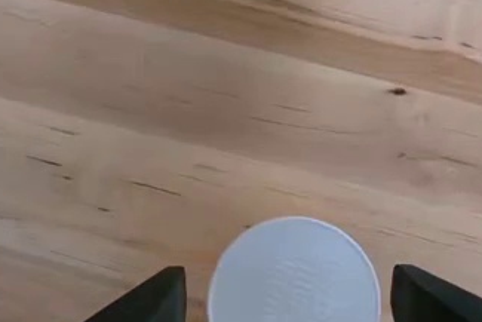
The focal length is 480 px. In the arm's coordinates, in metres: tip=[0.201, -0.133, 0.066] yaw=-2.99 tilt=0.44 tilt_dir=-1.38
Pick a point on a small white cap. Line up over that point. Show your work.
Small white cap: pixel (294, 300)
Where the gripper would land: (293, 280)
Gap right in the image ≈ 0.000 m
Gap up in the image ≈ -0.005 m
Image right, in the arm's axes = (cos(yaw), sin(yaw)) = (cos(-2.99), sin(-2.99)) = (-0.989, -0.151)
Image up, in the arm's axes = (-sin(yaw), cos(yaw)) = (0.151, -0.989)
Move = gap right × image right + gap up × image up = 0.000 × (-0.989, -0.151) + (-0.005) × (0.151, -0.989) = (-0.001, 0.005) m
New position = tip + move = (0.201, -0.133) + (-0.001, 0.005) = (0.200, -0.128) m
Length of the move = √((-0.001)² + 0.005²) = 0.005 m
Lined up to begin with (within 0.02 m)? 0.005 < 0.02, so yes
